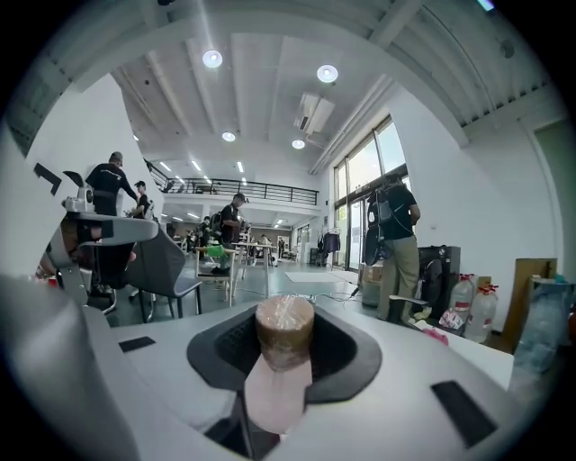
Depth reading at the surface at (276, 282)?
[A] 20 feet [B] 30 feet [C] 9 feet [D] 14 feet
[C]
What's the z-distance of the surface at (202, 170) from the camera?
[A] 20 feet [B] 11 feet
[A]
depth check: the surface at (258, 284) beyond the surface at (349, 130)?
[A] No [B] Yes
[A]
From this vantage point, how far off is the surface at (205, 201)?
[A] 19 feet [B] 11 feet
[A]
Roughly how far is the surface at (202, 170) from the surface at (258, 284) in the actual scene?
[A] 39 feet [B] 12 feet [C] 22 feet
[C]
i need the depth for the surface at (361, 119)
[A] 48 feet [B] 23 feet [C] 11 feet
[C]
